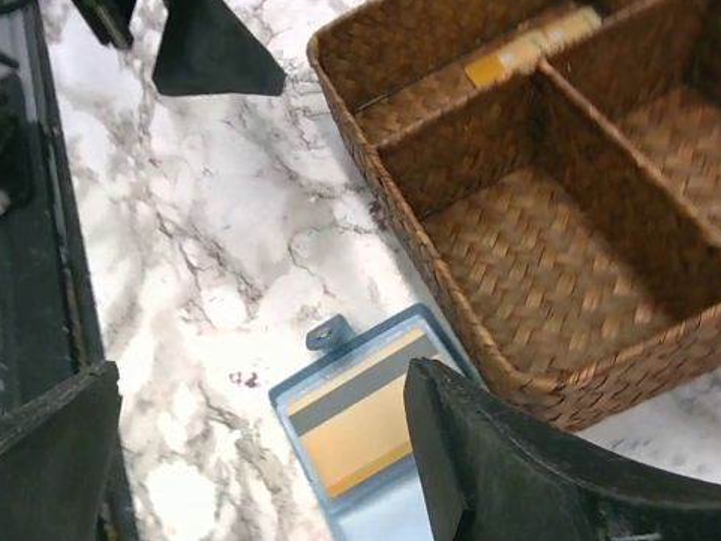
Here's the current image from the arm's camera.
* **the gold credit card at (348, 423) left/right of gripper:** right
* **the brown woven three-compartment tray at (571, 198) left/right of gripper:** right
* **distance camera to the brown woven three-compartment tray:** 33 centimeters
